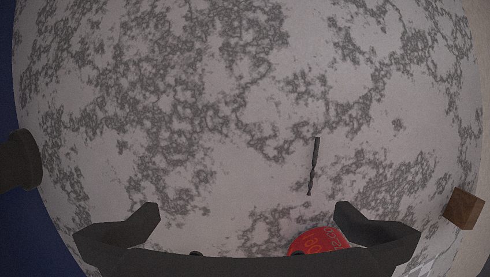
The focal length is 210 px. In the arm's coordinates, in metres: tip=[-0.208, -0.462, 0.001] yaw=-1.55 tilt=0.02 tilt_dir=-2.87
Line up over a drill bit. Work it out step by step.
Drill bit: at (314, 163)
Going straight down, the gripper lands at: (246, 176)
Offset right in the picture ≈ 0.060 m
Offset up in the picture ≈ 0.012 m
Picture right, in the arm's axes = (cos(yaw), sin(yaw)) = (cos(-1.55), sin(-1.55)) = (0.021, -1.000)
Picture up, in the arm's axes = (-sin(yaw), cos(yaw)) = (1.000, 0.021)
Move = offset right × picture right + offset up × picture up = 0.060 × (0.021, -1.000) + 0.012 × (1.000, 0.021) = (0.013, -0.060) m
Target = tip + move = (-0.208, -0.462) + (0.013, -0.060) = (-0.195, -0.522) m
Length of the move = √(0.013² + (-0.060)²) = 0.061 m
Lined up before the move (within 0.02 m)? 0.061 ≥ 0.02, so no
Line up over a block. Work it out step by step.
Block: at (461, 208)
Going straight down, the gripper lands at: (246, 176)
Offset right in the picture ≈ 0.308 m
Offset up in the picture ≈ -0.064 m
Picture right, in the arm's axes = (cos(yaw), sin(yaw)) = (cos(-1.55), sin(-1.55)) = (0.021, -1.000)
Picture up, in the arm's axes = (-sin(yaw), cos(yaw)) = (1.000, 0.021)
Move = offset right × picture right + offset up × picture up = 0.308 × (0.021, -1.000) + (-0.064) × (1.000, 0.021) = (-0.058, -0.309) m
Target = tip + move = (-0.208, -0.462) + (-0.058, -0.309) = (-0.266, -0.771) m
Length of the move = √((-0.058)² + (-0.309)²) = 0.314 m
Lined up before the move (within 0.02 m)? 0.314 ≥ 0.02, so no
